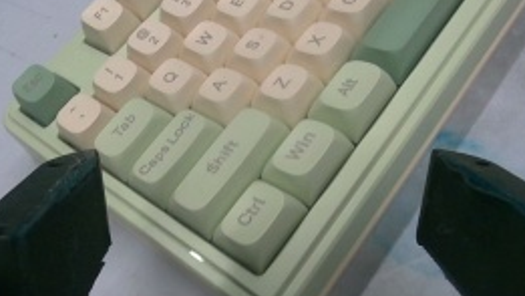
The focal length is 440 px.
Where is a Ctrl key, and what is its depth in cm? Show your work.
Pixel: (266, 214)
Edge pixels: (235, 257), (282, 191)
Size in the image = √((282 - 235)² + (257 - 191)²) = 81 px
Actual size ≈ 2.1 cm
Distance = focal length · actual size / size in the image = 440 · 2.1 / 81 = 11.4 cm
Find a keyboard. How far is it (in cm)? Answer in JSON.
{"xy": [258, 83], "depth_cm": 14.3}
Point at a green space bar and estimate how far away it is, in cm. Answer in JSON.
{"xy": [409, 25], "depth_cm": 13.0}
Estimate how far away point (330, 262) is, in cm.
12.1
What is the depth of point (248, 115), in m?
0.13
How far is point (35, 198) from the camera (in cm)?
8.1
